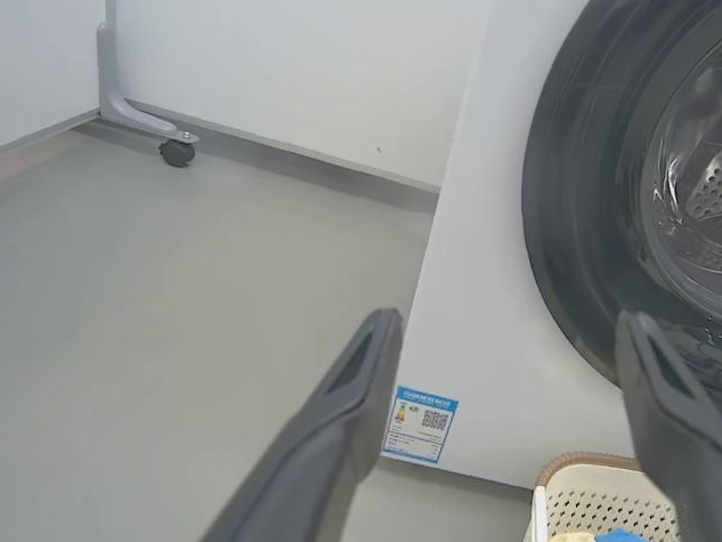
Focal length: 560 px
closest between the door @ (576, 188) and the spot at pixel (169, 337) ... The door @ (576, 188).
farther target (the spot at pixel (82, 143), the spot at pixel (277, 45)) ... The spot at pixel (82, 143).
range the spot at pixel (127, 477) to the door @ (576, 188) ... 55.3 centimeters.
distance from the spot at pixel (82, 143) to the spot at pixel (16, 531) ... 94.2 centimeters.
